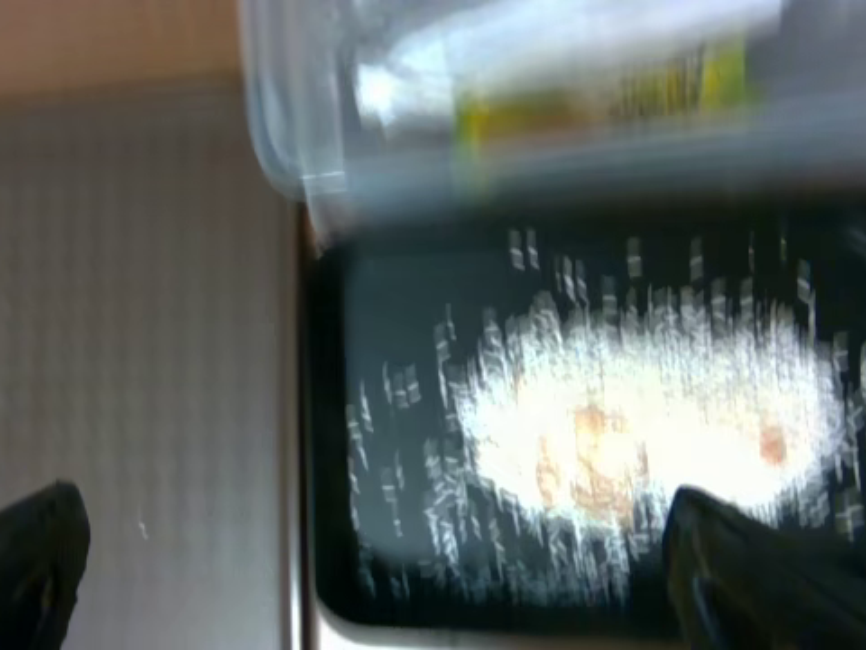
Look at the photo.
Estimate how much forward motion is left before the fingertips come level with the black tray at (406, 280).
Around 211 mm to go.

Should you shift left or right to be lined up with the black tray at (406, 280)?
Right, no doubt.

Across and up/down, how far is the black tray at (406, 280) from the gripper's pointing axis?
The gripper should go 18 mm right and 34 mm down.

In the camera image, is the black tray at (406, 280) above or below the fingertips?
In the camera image, the black tray at (406, 280) is above the fingertips.

